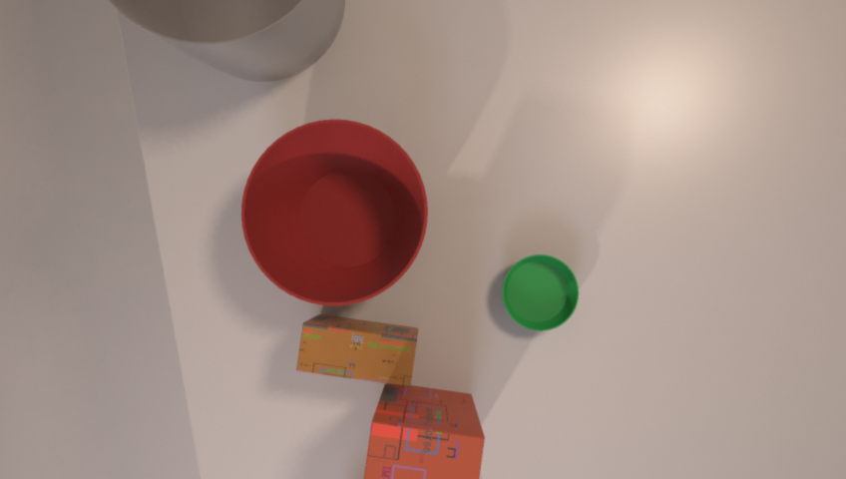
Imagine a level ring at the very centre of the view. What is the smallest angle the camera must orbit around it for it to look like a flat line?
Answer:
Around 88 degrees.
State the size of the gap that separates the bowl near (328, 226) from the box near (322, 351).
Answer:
Around 1.5 cm.
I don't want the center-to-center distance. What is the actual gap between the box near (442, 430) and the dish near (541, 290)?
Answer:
Around 6.9 cm.
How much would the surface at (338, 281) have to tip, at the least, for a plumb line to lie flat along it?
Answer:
Around 27 degrees.
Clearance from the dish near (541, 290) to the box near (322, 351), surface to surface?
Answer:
Around 7.1 cm.
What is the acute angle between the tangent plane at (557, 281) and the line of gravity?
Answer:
Around 90 degrees.
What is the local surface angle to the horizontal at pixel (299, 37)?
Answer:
Around 85 degrees.
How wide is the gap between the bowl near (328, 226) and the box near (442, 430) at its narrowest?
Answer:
Around 7.1 cm.
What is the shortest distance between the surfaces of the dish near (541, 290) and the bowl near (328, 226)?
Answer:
Around 7.7 cm.
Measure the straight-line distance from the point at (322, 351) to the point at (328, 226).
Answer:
Around 11.1 cm.
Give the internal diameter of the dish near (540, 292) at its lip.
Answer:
Around 5.8 cm.
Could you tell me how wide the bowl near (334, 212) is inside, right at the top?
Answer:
Around 12.7 cm.
